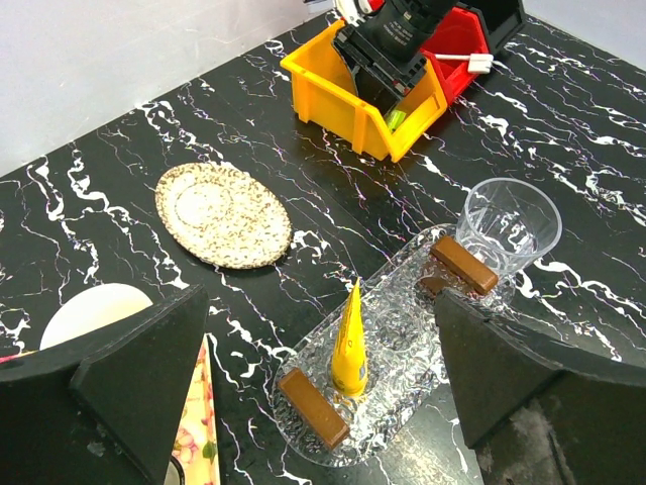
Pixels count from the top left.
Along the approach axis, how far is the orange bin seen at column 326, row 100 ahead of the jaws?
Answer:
0.361 m
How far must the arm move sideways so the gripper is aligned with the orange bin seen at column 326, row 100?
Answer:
right: 0.002 m
